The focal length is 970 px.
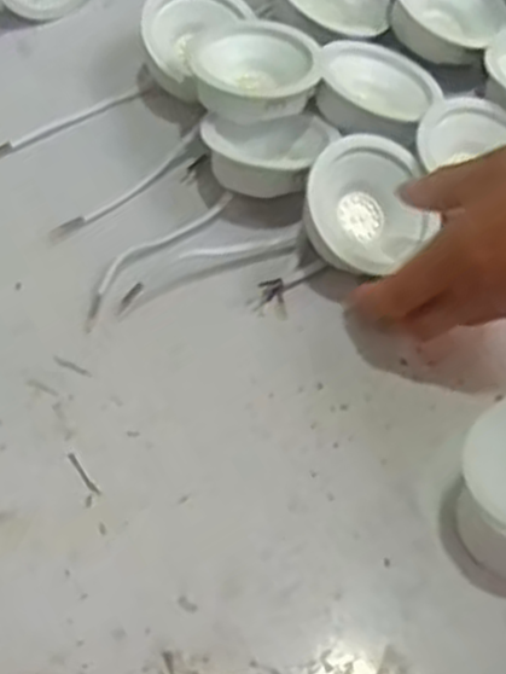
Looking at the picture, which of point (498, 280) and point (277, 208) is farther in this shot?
point (277, 208)

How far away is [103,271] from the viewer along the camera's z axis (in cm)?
50.6

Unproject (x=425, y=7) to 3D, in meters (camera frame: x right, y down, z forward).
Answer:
(0.099, -0.187, 0.576)

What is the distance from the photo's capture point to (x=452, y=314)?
0.436 meters

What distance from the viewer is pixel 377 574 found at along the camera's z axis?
42.0 centimetres

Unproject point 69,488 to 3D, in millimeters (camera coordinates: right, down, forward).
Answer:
(-85, 70, 445)

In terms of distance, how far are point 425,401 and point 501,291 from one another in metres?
0.072

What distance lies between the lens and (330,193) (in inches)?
19.15

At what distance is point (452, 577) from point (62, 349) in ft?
0.716

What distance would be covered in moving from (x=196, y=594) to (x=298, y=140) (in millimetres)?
251

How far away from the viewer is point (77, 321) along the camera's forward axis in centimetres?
49.2

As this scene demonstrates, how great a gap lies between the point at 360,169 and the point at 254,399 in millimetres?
131

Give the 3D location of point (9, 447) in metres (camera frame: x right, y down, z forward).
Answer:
(-0.116, 0.053, 0.459)

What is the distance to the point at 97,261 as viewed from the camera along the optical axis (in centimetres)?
50.9

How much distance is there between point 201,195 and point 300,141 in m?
0.060

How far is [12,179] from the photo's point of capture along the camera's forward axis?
0.538m

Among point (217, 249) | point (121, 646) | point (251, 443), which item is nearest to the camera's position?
point (121, 646)

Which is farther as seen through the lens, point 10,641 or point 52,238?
point 52,238

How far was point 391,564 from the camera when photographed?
423 millimetres

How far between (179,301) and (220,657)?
181mm

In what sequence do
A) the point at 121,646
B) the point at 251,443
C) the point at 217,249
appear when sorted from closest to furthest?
the point at 121,646
the point at 251,443
the point at 217,249

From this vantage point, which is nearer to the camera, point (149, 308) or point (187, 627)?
point (187, 627)

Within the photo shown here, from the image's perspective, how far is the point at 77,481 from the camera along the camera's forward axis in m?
0.447
